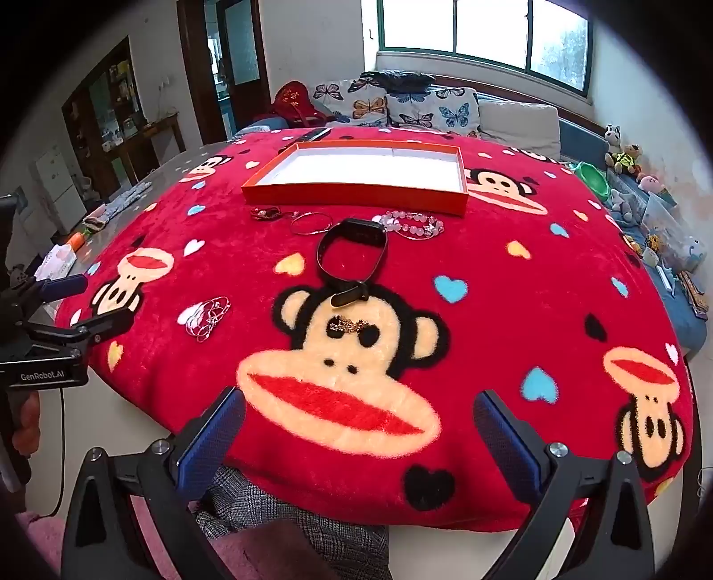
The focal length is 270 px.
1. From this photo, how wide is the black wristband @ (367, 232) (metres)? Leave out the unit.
0.061
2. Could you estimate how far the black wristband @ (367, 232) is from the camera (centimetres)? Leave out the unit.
25.8
